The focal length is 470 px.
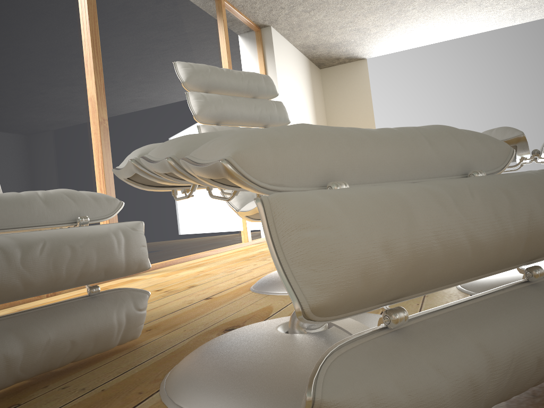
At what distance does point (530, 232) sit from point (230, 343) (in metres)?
0.53

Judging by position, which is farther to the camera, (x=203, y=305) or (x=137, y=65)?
(x=137, y=65)

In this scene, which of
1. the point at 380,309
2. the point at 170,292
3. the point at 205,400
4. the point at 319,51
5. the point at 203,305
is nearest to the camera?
the point at 205,400

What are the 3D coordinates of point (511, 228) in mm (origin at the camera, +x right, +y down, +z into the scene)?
(287, 47, 564)

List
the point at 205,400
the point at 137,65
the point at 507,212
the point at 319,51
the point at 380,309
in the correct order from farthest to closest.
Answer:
the point at 319,51, the point at 137,65, the point at 380,309, the point at 205,400, the point at 507,212

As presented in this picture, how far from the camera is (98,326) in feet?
3.29

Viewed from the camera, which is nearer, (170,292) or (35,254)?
(35,254)

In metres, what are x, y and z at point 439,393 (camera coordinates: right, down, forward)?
(0.16, 0.20, 0.46)

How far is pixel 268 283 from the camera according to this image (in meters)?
1.72

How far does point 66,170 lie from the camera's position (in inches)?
99.5

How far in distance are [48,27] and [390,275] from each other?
264 centimetres

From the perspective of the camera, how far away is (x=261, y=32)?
218 inches

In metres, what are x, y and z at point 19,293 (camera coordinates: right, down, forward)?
(-0.47, 0.19, 0.87)

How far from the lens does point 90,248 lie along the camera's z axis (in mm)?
983

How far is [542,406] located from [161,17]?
360 cm

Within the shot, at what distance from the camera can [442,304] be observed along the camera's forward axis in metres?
1.21

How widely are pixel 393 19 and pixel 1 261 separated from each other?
5.72 m

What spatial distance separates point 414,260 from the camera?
46 cm

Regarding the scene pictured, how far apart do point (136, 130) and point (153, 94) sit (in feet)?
1.26

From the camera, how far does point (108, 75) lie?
9.65 feet

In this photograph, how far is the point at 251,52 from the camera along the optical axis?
5.21 metres

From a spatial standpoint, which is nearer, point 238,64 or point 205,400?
point 205,400

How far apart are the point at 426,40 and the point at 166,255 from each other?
5.17 metres
